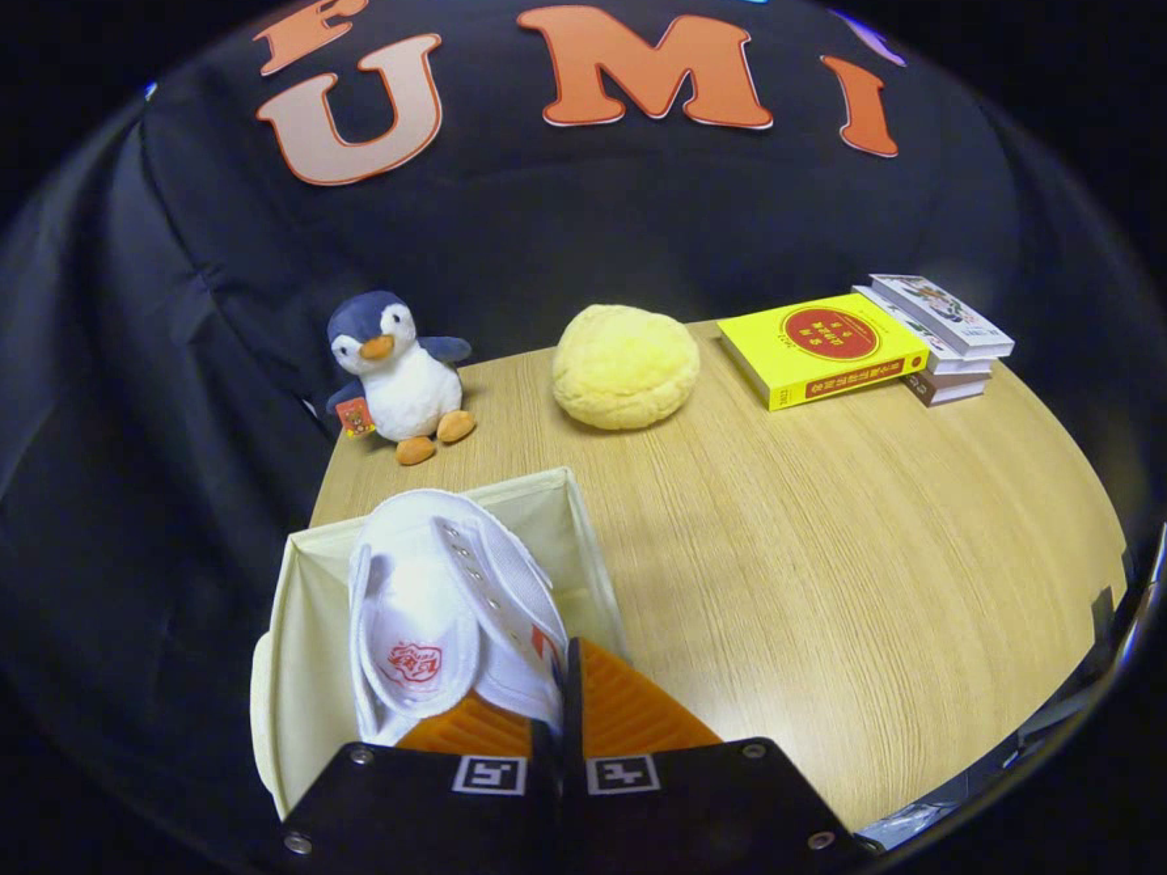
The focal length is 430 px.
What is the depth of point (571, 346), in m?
0.434
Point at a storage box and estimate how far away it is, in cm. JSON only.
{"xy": [300, 663], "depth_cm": 21.4}
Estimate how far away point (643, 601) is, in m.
0.335
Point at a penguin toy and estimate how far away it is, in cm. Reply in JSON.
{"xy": [400, 362], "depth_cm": 44.6}
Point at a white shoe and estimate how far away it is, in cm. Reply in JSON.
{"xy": [474, 617], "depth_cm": 12.2}
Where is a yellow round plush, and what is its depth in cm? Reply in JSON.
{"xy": [626, 358], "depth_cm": 40.6}
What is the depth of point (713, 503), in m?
0.387
